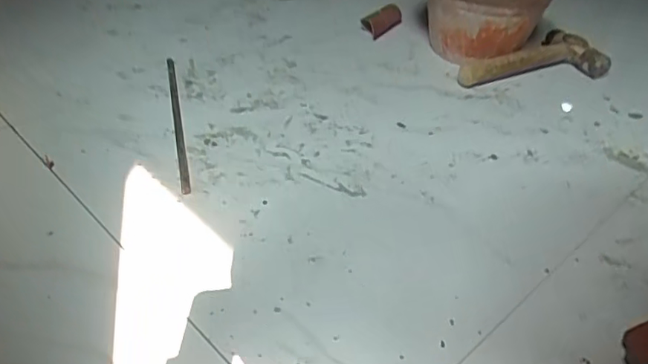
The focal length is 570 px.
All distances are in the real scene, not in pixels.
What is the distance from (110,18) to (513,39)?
0.744 metres

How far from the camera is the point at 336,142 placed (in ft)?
2.582

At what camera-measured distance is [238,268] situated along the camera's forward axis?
584 millimetres

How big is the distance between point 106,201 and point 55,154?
0.132m

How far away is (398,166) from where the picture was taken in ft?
2.463

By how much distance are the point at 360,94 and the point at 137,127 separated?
33.7cm

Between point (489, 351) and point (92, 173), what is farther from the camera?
point (92, 173)

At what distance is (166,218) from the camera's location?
2.080 ft

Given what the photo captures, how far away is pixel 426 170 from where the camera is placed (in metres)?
0.759

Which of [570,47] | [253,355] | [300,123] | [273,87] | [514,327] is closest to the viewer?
[253,355]

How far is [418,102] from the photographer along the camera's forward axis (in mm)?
890

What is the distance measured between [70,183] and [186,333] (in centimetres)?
27.4

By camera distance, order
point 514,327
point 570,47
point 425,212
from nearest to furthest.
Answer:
1. point 514,327
2. point 425,212
3. point 570,47

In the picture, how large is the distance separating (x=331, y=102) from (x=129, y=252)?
1.311ft

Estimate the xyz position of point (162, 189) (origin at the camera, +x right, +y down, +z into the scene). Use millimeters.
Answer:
(-191, 8, 676)

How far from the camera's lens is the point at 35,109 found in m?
0.792

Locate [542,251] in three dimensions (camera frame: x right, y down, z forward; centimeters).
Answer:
(24.6, 7.8, 64.8)

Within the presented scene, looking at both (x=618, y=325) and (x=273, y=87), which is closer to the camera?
(x=618, y=325)

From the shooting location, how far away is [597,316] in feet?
1.895

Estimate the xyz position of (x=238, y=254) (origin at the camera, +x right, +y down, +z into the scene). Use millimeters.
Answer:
(-90, 76, 600)

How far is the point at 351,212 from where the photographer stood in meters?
0.676

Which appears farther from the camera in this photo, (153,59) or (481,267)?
(153,59)

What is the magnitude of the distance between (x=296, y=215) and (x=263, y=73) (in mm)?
364
